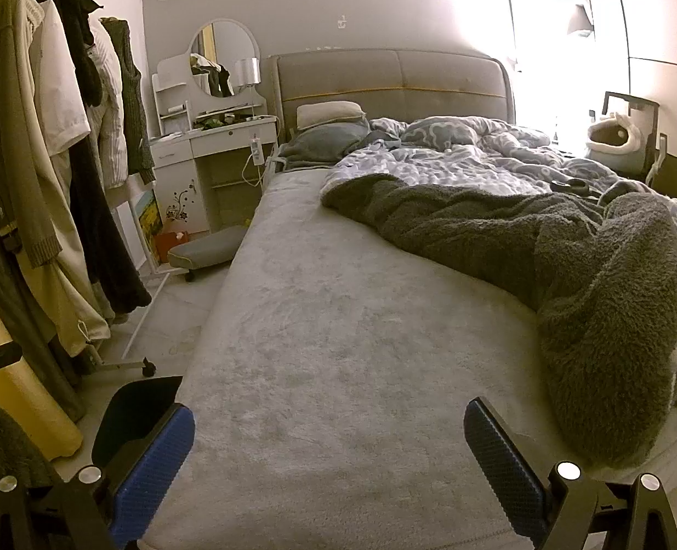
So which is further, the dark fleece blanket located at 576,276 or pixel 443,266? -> Pixel 443,266
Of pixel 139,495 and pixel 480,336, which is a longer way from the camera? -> Pixel 480,336
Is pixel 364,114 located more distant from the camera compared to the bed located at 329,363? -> Yes
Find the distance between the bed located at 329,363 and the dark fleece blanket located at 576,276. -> 273 mm
